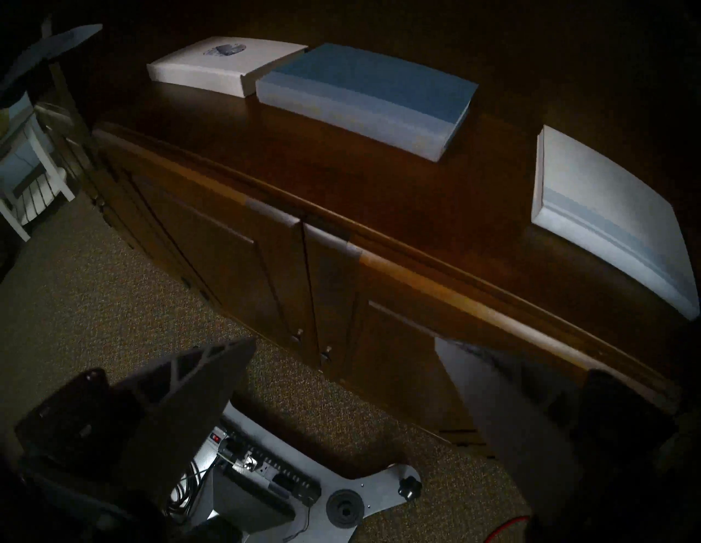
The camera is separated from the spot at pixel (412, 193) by 24.3 cm.
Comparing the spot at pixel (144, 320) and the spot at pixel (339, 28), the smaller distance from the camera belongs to the spot at pixel (339, 28).
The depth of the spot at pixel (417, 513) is 66.3 cm.
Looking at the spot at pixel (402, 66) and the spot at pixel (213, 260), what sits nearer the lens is the spot at pixel (402, 66).
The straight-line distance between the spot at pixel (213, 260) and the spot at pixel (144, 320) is 75.1 cm.
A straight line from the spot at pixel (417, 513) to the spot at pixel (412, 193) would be 90.3 cm long.
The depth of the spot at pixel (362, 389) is 64.5 cm.
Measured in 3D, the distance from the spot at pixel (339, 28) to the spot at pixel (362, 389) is 72.3 cm.
